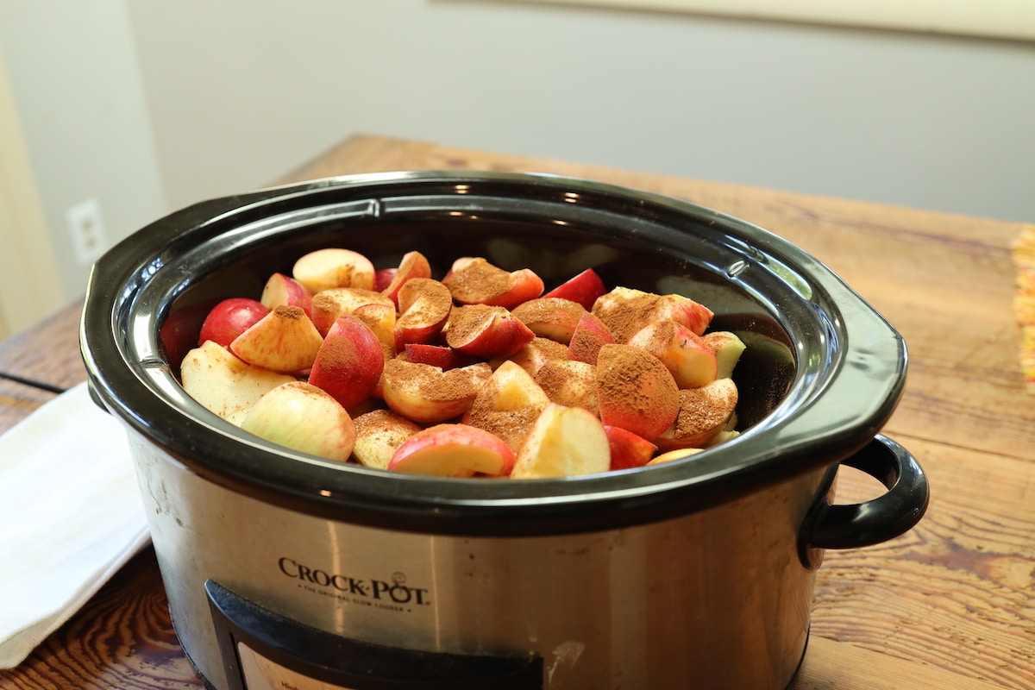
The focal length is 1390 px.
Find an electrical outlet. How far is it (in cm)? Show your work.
Position in the image: (87, 229)
Endpoints: (83, 201), (91, 263)
Span in the image = √((91 - 83)² + (263 - 201)²) = 63 px
Real span ≈ 9.6 cm
Depth = focal length × real span / span in the image = 1390 × 9.6 / 63 = 211.8 cm
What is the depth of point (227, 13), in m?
2.150
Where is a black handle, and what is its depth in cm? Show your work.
Position in the image: (873, 511)
Endpoints: (802, 559), (918, 463)
Span in the image = √((918 - 802)² + (559 - 463)²) = 151 px
Real span ≈ 7.3 cm
Depth = focal length × real span / span in the image = 1390 × 7.3 / 151 = 67.2 cm
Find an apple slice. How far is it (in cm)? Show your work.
Position in the image: (454, 452)
Endpoints: (395, 452), (512, 453)
Span in the image = √((512 - 395)² + (453 - 452)²) = 117 px
Real span ≈ 5.5 cm
Depth = focal length × real span / span in the image = 1390 × 5.5 / 117 = 65.3 cm
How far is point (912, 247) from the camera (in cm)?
122.7
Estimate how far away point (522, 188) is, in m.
0.891
